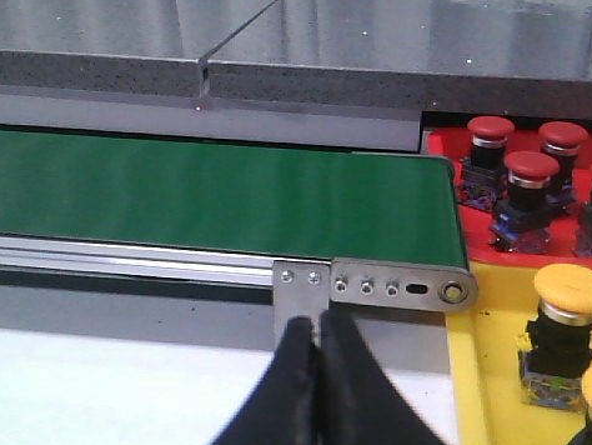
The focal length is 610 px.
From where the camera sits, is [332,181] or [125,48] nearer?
[332,181]

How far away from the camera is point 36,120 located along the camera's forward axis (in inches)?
27.11

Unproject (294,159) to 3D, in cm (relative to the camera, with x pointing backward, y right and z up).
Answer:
(-46.1, -0.1, 4.8)

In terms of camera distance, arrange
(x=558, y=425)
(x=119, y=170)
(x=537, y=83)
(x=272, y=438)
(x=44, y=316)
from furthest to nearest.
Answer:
1. (x=537, y=83)
2. (x=119, y=170)
3. (x=44, y=316)
4. (x=558, y=425)
5. (x=272, y=438)

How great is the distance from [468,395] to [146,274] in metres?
0.19

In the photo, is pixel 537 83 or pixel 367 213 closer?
pixel 367 213

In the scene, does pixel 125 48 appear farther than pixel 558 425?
Yes

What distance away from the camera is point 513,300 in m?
0.41

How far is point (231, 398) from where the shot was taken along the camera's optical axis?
352 millimetres

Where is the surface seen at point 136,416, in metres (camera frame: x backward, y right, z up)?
(-0.342, -0.086, -0.104)

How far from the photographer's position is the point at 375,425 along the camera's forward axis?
77 mm

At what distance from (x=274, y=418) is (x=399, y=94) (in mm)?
546

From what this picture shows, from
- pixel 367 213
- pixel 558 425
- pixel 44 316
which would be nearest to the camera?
pixel 558 425

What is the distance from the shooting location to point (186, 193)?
1.357ft

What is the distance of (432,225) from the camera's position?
377 mm

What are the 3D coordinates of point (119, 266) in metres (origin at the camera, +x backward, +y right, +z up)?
(-0.364, -0.103, -0.026)

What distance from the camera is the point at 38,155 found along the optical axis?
46.8 centimetres

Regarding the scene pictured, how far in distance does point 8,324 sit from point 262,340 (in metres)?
0.17

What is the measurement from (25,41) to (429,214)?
1.649 ft

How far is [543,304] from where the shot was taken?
0.32 m

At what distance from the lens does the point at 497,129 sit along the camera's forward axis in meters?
0.50

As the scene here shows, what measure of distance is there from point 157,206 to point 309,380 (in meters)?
0.32

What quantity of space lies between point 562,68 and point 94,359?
0.50 meters
